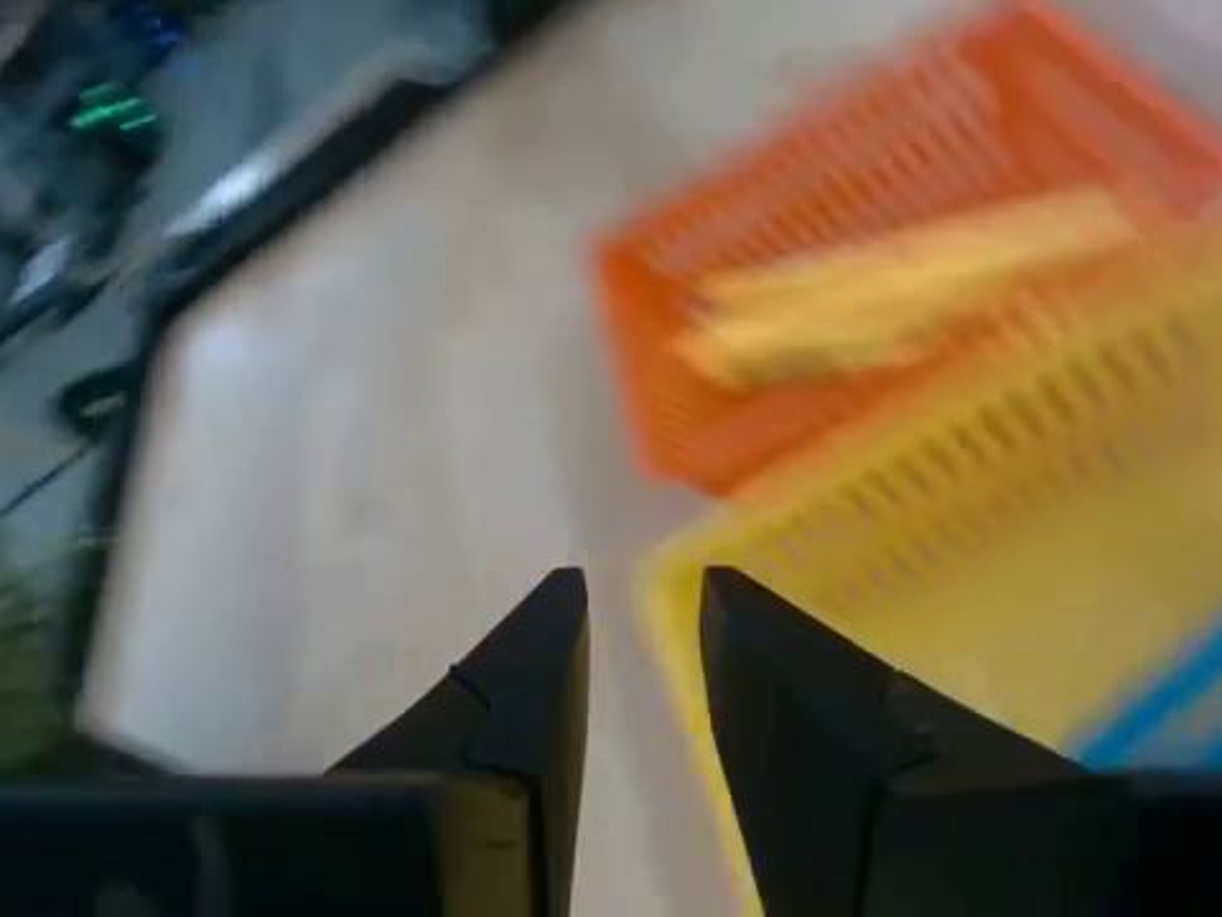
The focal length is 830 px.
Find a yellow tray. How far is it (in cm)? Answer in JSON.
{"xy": [1029, 536], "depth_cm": 21.5}
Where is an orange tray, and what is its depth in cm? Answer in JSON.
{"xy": [1001, 113], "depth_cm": 26.3}
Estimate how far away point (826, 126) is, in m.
0.27
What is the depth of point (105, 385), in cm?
59.0
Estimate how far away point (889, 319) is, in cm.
25.5
